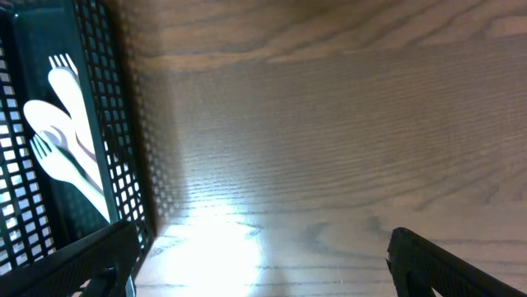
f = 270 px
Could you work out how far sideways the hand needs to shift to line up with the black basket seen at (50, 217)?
Left 226 millimetres

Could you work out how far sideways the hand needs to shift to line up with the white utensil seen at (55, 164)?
Left 203 millimetres

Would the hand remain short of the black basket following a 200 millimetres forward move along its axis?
No

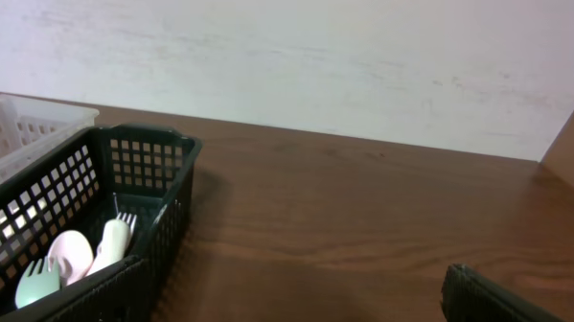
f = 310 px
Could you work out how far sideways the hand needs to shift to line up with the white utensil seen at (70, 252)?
Left 199 millimetres

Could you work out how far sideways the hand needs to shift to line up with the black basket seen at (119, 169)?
Left 205 millimetres

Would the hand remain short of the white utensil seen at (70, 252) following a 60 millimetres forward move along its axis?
Yes

